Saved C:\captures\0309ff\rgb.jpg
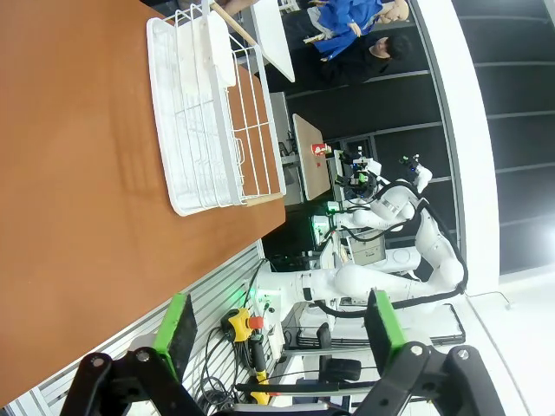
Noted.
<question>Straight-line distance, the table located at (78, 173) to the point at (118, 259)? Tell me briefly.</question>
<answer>roughly 0.14m</answer>
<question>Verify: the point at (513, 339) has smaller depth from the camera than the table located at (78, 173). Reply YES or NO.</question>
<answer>NO</answer>
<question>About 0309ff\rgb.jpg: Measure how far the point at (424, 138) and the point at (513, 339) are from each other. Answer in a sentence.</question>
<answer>I'd say 3.05m.</answer>
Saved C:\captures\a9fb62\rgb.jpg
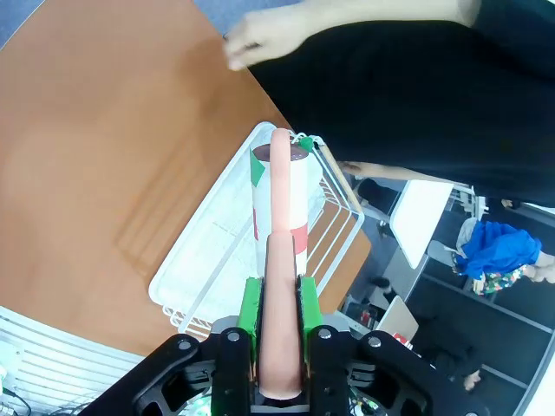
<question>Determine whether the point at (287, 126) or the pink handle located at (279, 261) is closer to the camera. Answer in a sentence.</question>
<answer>Pretty sure it's the pink handle located at (279, 261).</answer>
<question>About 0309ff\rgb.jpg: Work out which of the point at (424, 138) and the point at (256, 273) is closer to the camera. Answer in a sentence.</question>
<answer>The point at (256, 273) is the nearer one.</answer>
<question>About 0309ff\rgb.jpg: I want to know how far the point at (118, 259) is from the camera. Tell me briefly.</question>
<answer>0.41m.</answer>
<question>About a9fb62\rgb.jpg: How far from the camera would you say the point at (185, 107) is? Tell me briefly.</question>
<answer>Approximately 0.50m.</answer>
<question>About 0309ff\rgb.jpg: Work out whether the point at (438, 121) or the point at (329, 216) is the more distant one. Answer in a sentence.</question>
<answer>The more distant is the point at (438, 121).</answer>
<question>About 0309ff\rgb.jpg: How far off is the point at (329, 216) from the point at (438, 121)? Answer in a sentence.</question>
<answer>The distance is about 3.06m.</answer>
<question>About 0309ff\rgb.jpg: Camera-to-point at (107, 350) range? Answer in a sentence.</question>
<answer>It's 0.44m away.</answer>
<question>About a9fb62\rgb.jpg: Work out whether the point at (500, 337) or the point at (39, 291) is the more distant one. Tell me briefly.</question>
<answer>the point at (500, 337)</answer>
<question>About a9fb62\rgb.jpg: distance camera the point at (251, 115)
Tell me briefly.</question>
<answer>Looks like 0.60m.</answer>
